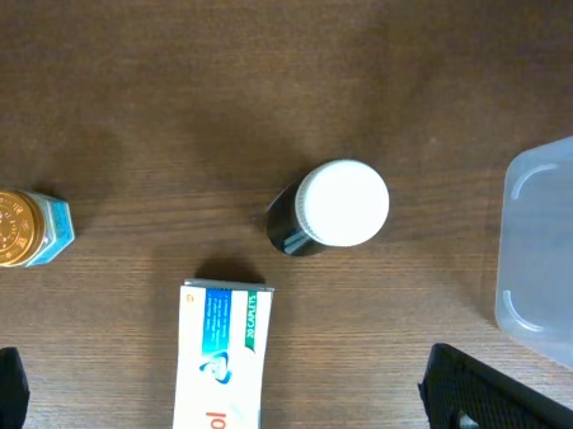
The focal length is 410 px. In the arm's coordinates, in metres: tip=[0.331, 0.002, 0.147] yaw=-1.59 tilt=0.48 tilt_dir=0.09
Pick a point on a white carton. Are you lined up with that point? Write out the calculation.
White carton: at (222, 306)
Going straight down, the gripper lands at: (240, 292)
Gap right in the picture ≈ -0.009 m
Gap up in the picture ≈ -0.007 m
Picture right, in the arm's axes = (cos(yaw), sin(yaw)) = (cos(-1.59), sin(-1.59)) = (-0.019, -1.000)
Picture up, in the arm's axes = (-sin(yaw), cos(yaw)) = (1.000, -0.019)
Move = gap right × picture right + gap up × picture up = -0.009 × (-0.019, -1.000) + (-0.007) × (1.000, -0.019) = (-0.007, 0.009) m
Target = tip + move = (0.331, 0.002) + (-0.007, 0.009) = (0.324, 0.011) m
Length of the move = √((-0.007)² + 0.009²) = 0.011 m
Lined up (within 0.02 m)? 0.011 < 0.02, so yes
